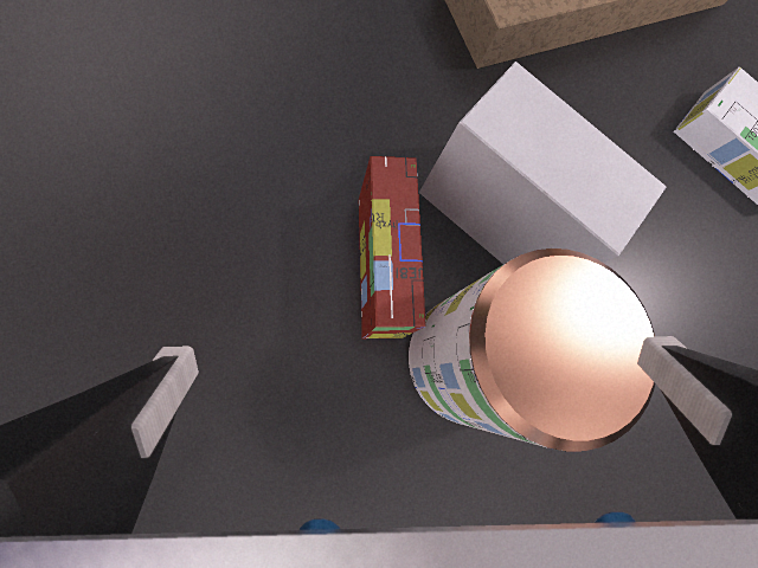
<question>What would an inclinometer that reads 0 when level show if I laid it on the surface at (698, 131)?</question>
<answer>90 degrees.</answer>
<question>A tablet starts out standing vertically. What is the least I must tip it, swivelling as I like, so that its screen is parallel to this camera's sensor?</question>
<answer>75 degrees.</answer>
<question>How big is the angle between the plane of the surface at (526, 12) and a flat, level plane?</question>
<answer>0 degrees.</answer>
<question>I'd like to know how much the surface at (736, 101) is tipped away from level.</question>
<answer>0 degrees.</answer>
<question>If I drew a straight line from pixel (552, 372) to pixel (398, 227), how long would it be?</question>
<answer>10cm.</answer>
